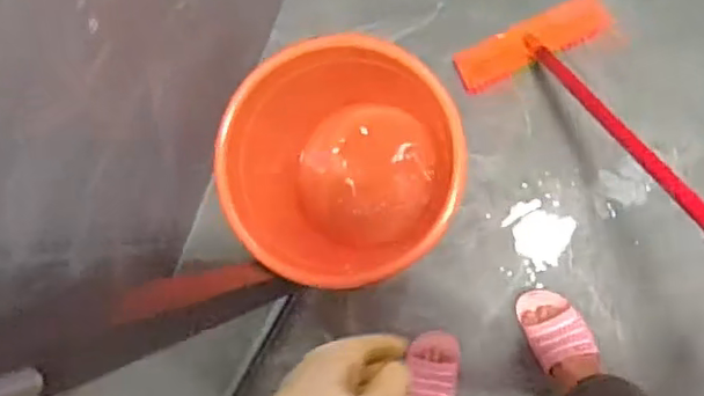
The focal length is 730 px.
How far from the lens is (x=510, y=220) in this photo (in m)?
1.227

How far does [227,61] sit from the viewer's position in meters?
1.137

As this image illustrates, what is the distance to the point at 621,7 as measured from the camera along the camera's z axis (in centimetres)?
122.4

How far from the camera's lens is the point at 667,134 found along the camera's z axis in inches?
47.18

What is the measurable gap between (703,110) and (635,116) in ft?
0.346

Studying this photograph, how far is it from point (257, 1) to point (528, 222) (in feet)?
1.895

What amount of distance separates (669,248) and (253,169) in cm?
68.6

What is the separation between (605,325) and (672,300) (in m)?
0.114

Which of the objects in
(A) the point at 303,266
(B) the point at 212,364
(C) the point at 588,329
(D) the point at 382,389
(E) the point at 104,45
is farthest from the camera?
(B) the point at 212,364

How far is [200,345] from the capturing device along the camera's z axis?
1384mm

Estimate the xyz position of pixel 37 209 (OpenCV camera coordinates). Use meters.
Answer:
(-0.349, 0.012, 0.808)

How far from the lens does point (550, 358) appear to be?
115.7 centimetres

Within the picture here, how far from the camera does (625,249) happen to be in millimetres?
1208

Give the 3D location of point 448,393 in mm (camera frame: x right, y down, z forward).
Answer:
(155, 313, 1170)

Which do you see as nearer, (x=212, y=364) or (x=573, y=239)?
(x=573, y=239)

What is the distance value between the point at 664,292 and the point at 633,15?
18.19 inches

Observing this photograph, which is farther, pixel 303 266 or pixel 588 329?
pixel 588 329

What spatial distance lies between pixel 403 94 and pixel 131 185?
444mm

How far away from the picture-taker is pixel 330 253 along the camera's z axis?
3.434ft

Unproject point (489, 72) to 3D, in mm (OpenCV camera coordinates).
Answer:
(225, -206, 1196)

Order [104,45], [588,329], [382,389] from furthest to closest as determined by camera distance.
[588,329] → [104,45] → [382,389]

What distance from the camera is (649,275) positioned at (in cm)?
120.3
